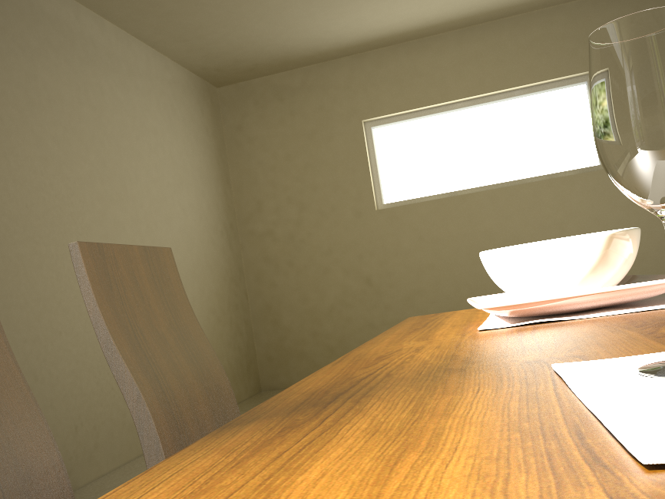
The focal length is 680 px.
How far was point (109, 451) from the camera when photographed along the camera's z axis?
157 inches

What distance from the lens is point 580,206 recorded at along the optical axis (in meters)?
5.87

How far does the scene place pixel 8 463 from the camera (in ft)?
2.44

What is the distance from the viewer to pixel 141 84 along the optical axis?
5162 millimetres

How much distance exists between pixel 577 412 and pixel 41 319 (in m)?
3.64

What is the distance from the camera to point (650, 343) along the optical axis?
62 cm

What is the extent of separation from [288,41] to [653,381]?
18.7ft

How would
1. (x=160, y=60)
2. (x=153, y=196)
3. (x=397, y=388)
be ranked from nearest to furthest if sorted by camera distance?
(x=397, y=388) < (x=153, y=196) < (x=160, y=60)

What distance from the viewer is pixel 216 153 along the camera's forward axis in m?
6.38

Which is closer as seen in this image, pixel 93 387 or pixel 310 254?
pixel 93 387

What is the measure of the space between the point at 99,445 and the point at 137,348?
313 centimetres

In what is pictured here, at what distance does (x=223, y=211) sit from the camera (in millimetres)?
6335

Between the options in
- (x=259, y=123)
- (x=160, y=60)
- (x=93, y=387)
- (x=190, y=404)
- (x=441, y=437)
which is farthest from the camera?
(x=259, y=123)

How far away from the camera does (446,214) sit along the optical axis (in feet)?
20.1

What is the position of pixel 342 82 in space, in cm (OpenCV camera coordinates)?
(9, -156, 639)

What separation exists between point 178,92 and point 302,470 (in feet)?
18.9

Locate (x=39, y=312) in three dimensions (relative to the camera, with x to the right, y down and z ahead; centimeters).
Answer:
(-157, 34, 359)

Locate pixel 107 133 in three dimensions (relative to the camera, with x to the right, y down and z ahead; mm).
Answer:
(-1517, -786, 4570)

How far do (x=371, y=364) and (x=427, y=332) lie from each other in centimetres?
32

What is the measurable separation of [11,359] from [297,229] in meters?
5.64

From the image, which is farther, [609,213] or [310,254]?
[310,254]

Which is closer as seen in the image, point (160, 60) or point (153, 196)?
point (153, 196)

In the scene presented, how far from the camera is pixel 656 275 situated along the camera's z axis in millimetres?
1040
